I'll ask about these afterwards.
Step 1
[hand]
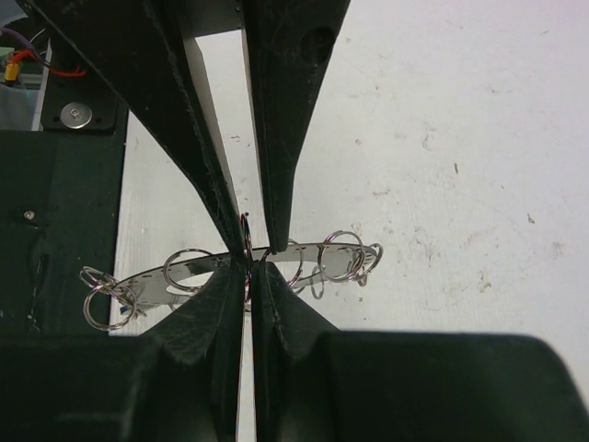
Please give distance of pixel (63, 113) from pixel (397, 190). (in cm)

About 34.4 cm

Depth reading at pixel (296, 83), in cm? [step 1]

About 9.3 cm

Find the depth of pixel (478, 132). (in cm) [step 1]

About 47.0 cm

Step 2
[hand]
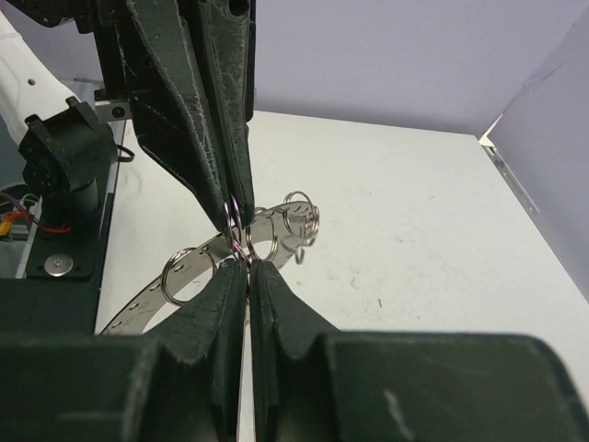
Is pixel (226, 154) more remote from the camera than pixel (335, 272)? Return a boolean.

False

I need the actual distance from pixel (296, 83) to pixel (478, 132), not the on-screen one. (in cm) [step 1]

About 43.4 cm

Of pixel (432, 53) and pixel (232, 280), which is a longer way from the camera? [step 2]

Pixel (432, 53)

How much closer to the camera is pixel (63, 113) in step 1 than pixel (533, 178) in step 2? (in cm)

44.2 cm

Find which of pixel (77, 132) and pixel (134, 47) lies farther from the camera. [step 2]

Pixel (77, 132)

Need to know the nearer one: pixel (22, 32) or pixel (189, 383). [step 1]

Pixel (189, 383)

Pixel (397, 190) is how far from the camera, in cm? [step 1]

About 42.3 cm

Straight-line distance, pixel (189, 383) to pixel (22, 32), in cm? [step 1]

About 49.0 cm

